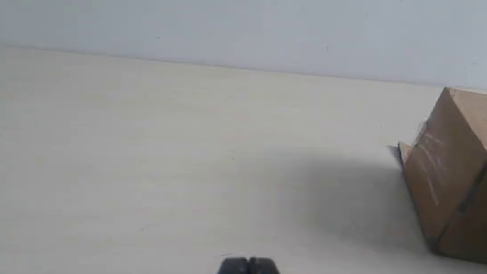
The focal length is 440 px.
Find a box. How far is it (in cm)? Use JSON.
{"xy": [472, 187], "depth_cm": 35.7}
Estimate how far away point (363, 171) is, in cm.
49.6
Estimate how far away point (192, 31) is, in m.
0.649
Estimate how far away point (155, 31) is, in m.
0.644
